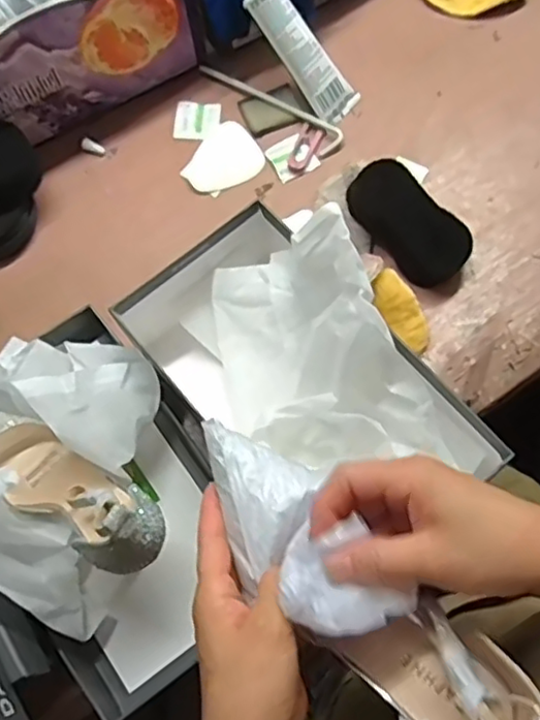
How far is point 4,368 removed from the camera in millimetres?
548

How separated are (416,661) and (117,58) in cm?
58.6

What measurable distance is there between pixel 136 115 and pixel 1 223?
18.2 centimetres

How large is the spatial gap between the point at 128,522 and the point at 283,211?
0.355 metres

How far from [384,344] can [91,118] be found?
0.409 meters

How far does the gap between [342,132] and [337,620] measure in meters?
0.508

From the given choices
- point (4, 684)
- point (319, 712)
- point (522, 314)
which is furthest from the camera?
point (522, 314)

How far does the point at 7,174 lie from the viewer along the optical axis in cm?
62.1

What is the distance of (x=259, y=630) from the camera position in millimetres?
335

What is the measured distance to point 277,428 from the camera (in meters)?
0.516

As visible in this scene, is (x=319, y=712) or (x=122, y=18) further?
(x=122, y=18)

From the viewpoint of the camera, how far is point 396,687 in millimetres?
338

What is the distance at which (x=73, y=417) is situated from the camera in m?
0.491

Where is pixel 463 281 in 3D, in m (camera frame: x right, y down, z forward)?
(0.186, -0.074, 0.618)

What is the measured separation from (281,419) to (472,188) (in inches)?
12.66

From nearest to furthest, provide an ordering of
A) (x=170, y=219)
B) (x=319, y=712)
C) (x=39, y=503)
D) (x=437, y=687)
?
(x=437, y=687) < (x=319, y=712) < (x=39, y=503) < (x=170, y=219)

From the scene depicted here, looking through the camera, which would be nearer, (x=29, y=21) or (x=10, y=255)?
(x=29, y=21)

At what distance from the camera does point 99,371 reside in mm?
517

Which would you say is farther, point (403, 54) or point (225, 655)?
point (403, 54)

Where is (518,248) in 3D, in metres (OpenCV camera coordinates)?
(0.243, -0.108, 0.623)

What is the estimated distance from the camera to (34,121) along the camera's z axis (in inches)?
25.97

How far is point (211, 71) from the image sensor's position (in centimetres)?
70.9

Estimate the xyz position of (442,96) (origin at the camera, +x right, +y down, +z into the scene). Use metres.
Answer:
(0.184, -0.276, 0.690)
